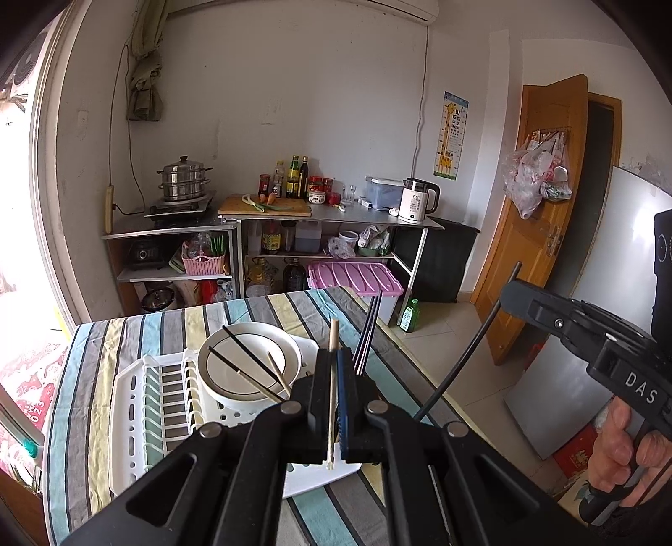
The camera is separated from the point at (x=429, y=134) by 149.3 centimeters.
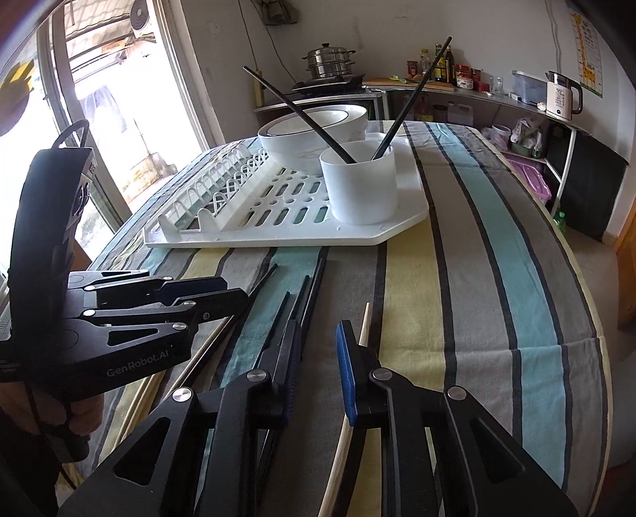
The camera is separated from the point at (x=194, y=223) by 30.4 centimeters.
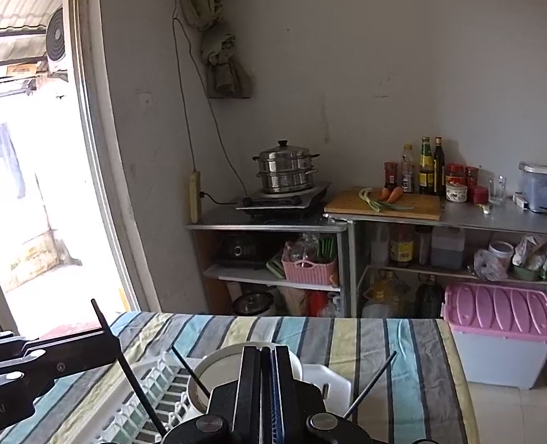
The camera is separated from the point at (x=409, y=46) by 130.7 centimeters.
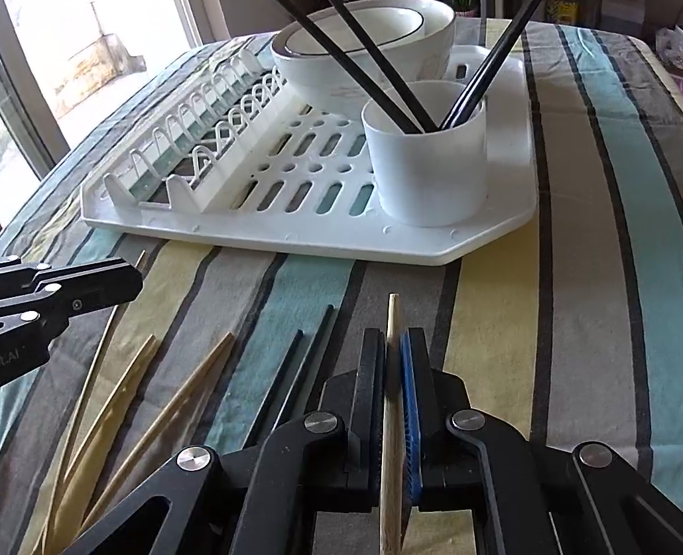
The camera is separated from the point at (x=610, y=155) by 24.6 centimeters.
